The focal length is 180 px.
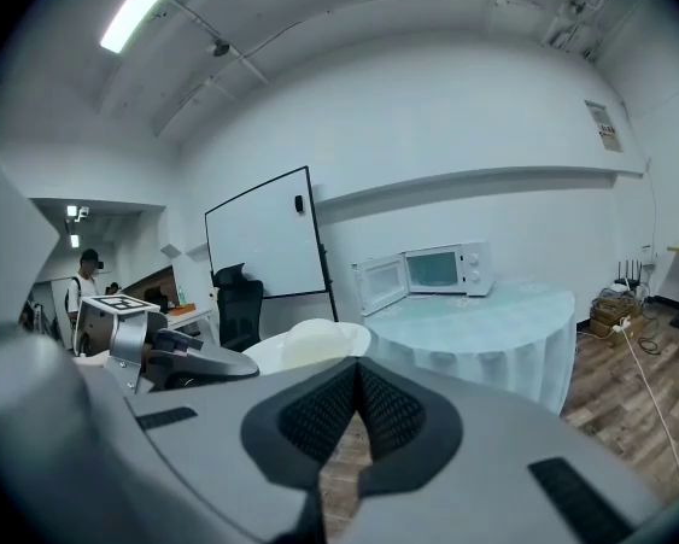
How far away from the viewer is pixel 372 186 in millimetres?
1180

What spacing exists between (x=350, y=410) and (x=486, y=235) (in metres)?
1.49

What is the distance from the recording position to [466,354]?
1.261 feet

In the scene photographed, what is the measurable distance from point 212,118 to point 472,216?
3.12 meters

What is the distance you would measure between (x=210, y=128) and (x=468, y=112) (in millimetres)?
2811

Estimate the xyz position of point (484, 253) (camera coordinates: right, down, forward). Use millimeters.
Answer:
(619, -73, 643)

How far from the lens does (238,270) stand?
1.32 metres

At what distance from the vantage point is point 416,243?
126.1 centimetres

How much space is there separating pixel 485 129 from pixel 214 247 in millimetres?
2482

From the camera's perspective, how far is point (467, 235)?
3.689ft

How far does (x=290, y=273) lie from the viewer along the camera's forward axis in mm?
1319

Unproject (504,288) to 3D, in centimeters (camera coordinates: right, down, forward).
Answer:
(81.2, 9.3, 69.6)

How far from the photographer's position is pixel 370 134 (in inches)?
44.36

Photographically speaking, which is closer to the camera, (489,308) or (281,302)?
(489,308)

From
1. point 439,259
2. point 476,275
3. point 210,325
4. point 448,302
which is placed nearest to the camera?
point 476,275

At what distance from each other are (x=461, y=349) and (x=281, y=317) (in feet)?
5.32

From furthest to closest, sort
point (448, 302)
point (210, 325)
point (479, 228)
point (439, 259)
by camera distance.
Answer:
point (210, 325)
point (479, 228)
point (439, 259)
point (448, 302)

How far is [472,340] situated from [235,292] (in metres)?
1.57

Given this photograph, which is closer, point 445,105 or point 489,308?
point 489,308

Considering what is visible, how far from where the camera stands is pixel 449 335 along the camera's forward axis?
492 mm

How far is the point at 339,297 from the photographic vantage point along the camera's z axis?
1.53m

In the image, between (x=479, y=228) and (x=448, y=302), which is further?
(x=479, y=228)

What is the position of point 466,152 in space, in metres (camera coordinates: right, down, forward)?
(0.849, -0.814, 0.924)
